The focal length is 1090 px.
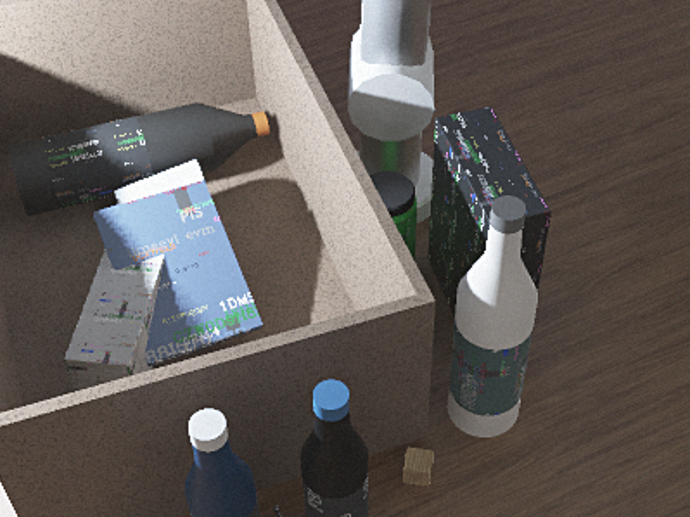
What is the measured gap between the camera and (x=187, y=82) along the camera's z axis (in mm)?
1452

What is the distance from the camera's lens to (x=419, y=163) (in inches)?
52.27

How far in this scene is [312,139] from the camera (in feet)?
4.051

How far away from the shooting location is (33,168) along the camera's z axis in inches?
51.31

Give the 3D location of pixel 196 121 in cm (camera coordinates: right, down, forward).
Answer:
(-18.1, -16.6, 134.6)

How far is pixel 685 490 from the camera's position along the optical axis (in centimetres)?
108.6

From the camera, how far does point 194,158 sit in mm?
1350

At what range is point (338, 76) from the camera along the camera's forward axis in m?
1.540

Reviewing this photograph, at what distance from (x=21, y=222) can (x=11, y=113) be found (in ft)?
0.477

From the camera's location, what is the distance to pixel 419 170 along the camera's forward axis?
4.392ft

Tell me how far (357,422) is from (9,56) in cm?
63.7

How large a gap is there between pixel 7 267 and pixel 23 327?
9.9 cm

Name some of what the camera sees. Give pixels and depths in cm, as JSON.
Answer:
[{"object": "book", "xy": [189, 274], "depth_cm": 121.1}, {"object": "bottle", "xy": [127, 153], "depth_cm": 132.5}]

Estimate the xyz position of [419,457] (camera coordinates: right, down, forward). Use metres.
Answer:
(0.074, 0.199, 1.089)
